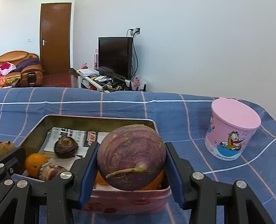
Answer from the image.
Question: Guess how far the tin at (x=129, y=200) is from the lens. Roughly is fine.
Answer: 14 cm

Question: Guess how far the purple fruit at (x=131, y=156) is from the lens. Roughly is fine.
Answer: 9 cm

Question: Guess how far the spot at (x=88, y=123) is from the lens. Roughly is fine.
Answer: 27 cm

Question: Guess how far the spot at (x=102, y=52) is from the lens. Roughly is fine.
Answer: 192 cm

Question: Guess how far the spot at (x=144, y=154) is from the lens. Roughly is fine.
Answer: 9 cm

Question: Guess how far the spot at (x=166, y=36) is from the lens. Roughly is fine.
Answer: 121 cm

